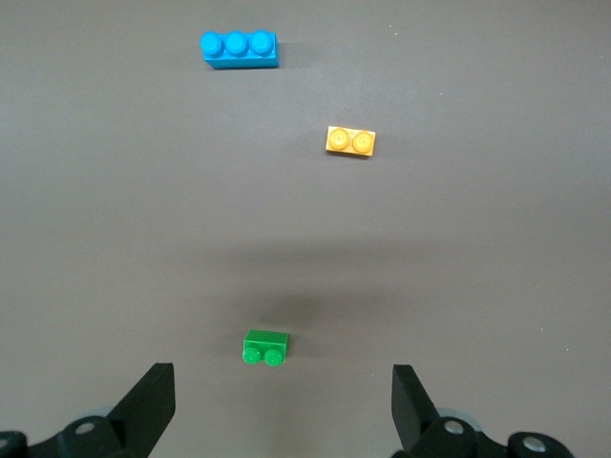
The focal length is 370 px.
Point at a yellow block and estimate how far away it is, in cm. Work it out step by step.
Location: (342, 140)
Edge pixels: (328, 138), (373, 144)
Apparent size = √((373 − 328)² + (144 − 138)²) = 45 px
Actual size ≈ 5.9 cm
Distance from the camera = focal length × actual size / apparent size = 370 × 5.9 / 45 = 48.5 cm
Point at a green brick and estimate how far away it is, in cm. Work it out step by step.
Location: (268, 345)
Edge pixels: (244, 346), (287, 350)
Apparent size = √((287 − 244)² + (350 − 346)²) = 43 px
Actual size ≈ 6.3 cm
Distance from the camera = focal length × actual size / apparent size = 370 × 6.3 / 43 = 54.2 cm
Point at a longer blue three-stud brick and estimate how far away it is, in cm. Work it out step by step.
Location: (234, 50)
Edge pixels: (202, 50), (277, 48)
Apparent size = √((277 − 202)² + (50 − 48)²) = 75 px
Actual size ≈ 9.4 cm
Distance from the camera = focal length × actual size / apparent size = 370 × 9.4 / 75 = 46.4 cm
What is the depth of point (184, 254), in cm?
56.3
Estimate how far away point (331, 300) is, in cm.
56.7
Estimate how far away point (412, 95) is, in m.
0.509
